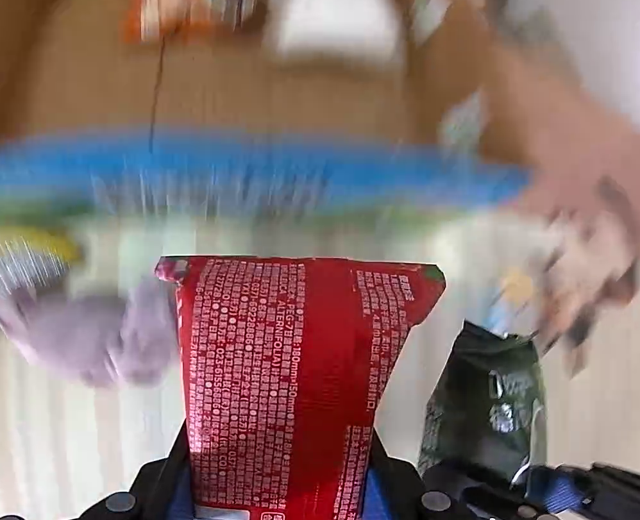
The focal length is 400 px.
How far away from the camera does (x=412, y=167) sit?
0.622 feet

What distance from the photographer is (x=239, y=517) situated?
0.290ft

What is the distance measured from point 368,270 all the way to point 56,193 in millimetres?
172

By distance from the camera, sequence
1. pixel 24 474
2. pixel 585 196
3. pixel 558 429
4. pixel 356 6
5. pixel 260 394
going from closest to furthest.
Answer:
pixel 260 394 < pixel 24 474 < pixel 356 6 < pixel 558 429 < pixel 585 196

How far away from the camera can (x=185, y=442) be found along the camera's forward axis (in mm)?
93

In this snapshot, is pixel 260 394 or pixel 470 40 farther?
pixel 470 40

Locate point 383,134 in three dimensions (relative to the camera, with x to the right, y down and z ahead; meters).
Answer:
(0.050, -0.097, 0.291)

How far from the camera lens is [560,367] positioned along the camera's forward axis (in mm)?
320

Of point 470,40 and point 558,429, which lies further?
point 558,429

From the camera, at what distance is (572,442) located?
1.025 ft

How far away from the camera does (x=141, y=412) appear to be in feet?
0.681

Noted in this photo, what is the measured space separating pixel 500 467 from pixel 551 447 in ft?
0.623

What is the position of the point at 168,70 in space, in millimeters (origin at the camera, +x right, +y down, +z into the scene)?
(-104, -143, 251)

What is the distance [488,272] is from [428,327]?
78mm

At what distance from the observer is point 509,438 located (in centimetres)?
18.0

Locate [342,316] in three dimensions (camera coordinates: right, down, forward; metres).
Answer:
(0.006, 0.014, 0.099)

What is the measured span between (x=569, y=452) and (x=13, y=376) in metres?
0.486

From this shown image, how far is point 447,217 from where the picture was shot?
292 millimetres

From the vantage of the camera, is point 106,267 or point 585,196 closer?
point 106,267

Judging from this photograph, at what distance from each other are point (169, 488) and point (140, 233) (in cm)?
19.1

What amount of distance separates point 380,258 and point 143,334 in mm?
167

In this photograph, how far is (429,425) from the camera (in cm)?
18.7

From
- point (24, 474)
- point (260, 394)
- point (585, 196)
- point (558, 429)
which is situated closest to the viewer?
point (260, 394)
